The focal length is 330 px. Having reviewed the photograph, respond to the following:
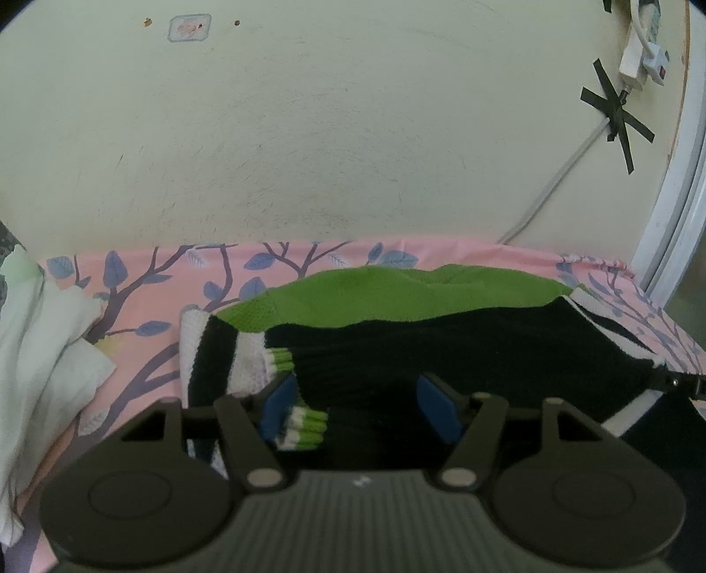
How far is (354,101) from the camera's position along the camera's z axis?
0.789 feet

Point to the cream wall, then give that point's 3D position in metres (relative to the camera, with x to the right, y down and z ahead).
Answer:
(353, 132), at (-0.002, -0.157, 0.259)

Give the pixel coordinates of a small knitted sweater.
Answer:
[441, 348]

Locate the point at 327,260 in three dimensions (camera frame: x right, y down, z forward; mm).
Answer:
(-27, -51, 314)

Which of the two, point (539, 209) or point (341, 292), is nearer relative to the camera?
point (341, 292)

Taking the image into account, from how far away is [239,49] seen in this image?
0.18m

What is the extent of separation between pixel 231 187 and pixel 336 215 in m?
0.10

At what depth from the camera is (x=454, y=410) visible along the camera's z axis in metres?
0.10

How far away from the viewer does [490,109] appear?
0.27m

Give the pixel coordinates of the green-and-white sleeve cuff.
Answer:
(305,426)

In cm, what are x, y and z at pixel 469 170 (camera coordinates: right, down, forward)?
(11.9, -15.1, 31.5)

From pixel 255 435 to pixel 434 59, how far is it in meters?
0.31

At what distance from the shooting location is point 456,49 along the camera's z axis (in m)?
0.22

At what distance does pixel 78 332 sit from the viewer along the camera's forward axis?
0.15 metres

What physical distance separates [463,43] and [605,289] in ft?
1.36

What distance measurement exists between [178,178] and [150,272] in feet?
0.27

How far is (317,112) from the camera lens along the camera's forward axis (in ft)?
0.78

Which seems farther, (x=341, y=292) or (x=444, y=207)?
(x=444, y=207)

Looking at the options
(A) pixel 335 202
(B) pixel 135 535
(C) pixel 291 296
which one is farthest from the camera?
(A) pixel 335 202

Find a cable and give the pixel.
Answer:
(552, 185)

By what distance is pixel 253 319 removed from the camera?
0.23 meters
